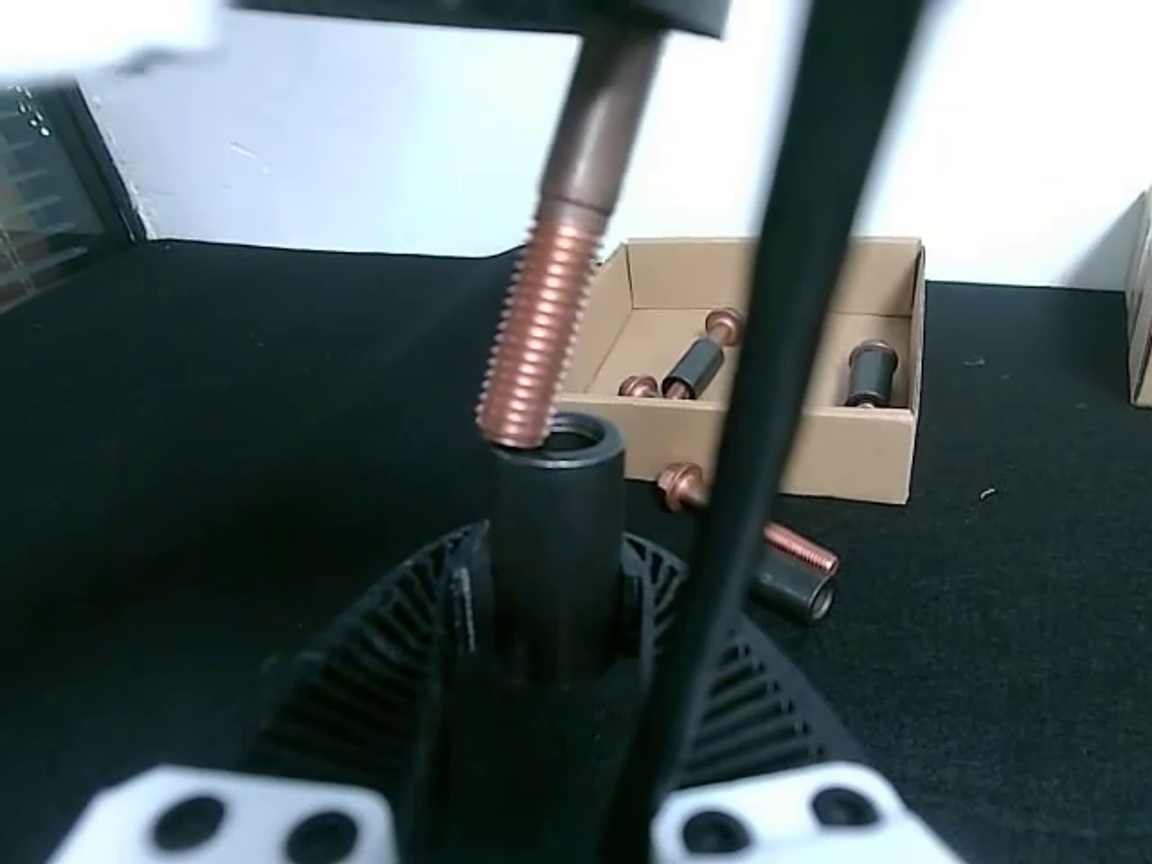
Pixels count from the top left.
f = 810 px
Q1. Ignore everything else; how wide is the dark metal sleeve at <558, 503> (inches)? Answer in JSON.
A1. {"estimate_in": 0.7}

Q2. Please tell me how long the dark metal sleeve at <558, 503> is. Use inches. Answer in JSON.
A2. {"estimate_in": 1.6}

Q3. Checking: how far is the dark metal sleeve at <558, 503> from the shallow brown cardboard box at <657, 287> (inches)? Answer in JSON.
A3. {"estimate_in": 13.0}

